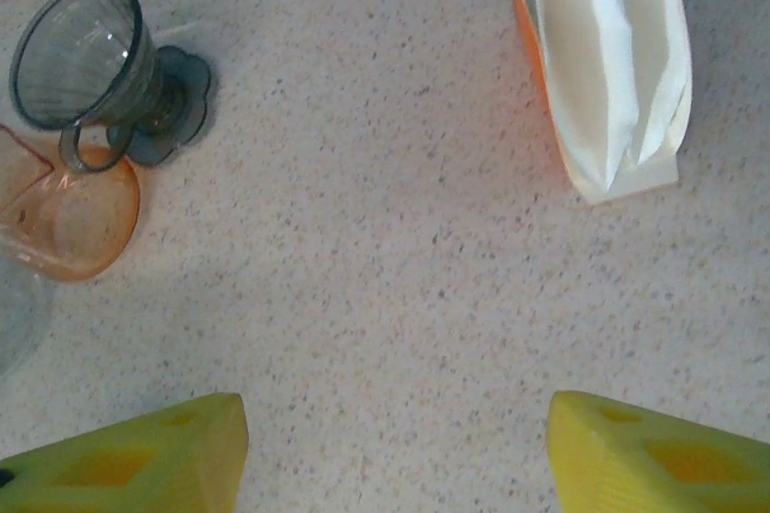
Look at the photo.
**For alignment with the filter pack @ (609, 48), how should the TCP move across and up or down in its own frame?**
right 9 centimetres and up 5 centimetres

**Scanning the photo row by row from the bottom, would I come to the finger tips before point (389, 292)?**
yes

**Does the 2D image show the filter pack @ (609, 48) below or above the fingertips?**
above

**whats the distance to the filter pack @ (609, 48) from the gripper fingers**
18 centimetres

